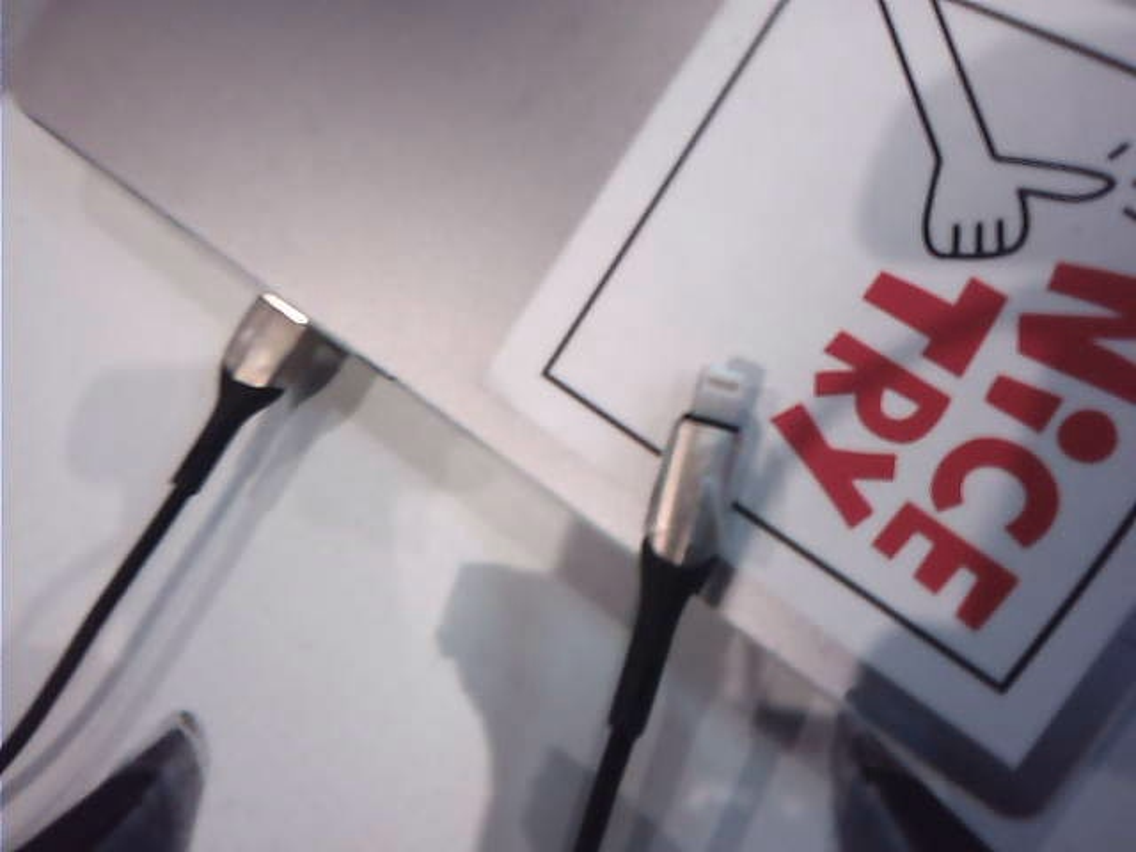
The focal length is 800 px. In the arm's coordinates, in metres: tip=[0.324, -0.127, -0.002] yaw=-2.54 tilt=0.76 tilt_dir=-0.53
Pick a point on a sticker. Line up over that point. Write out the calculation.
Sticker: pixel (922, 391)
Spot straight below the gripper: (623, 697)
Error right in the picture ≈ 0.048 m
Error up in the picture ≈ 0.046 m
Picture right, in the arm's axes = (cos(yaw), sin(yaw)) = (cos(-2.54), sin(-2.54)) = (-0.824, -0.566)
Picture up, in the arm's axes = (-sin(yaw), cos(yaw)) = (0.566, -0.824)
Move = error right · picture right + error up · picture up = 0.048 · (-0.824, -0.566) + 0.046 · (0.566, -0.824) = (-0.014, -0.065) m
Target = tip + move = (0.324, -0.127) + (-0.014, -0.065) = (0.310, -0.192) m
Length of the move = √((-0.014)² + (-0.065)²) = 0.066 m
Already lined up (within 0.02 m)? 0.066 ≥ 0.02, so no
